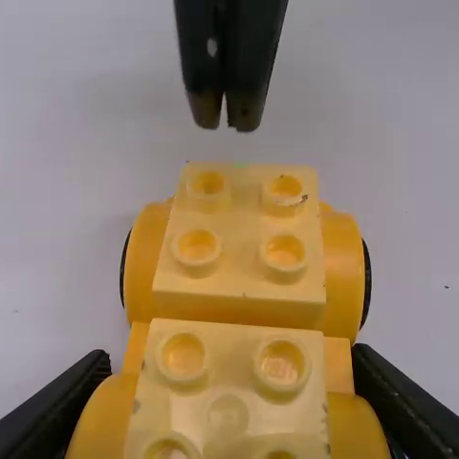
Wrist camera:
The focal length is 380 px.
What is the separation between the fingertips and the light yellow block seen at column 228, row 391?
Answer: 3cm.
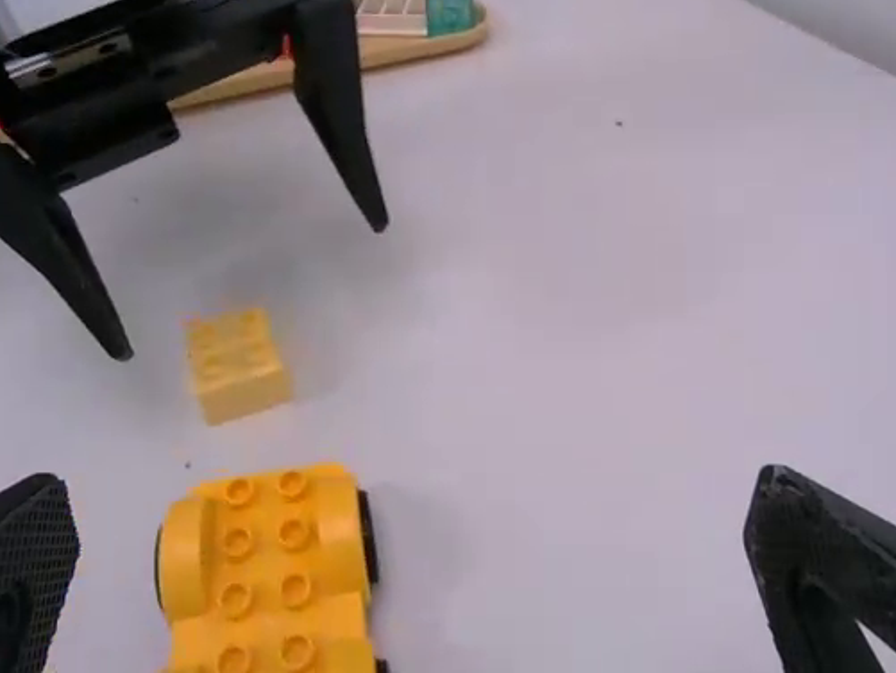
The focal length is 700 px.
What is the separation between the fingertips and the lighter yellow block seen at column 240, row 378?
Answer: 16cm.
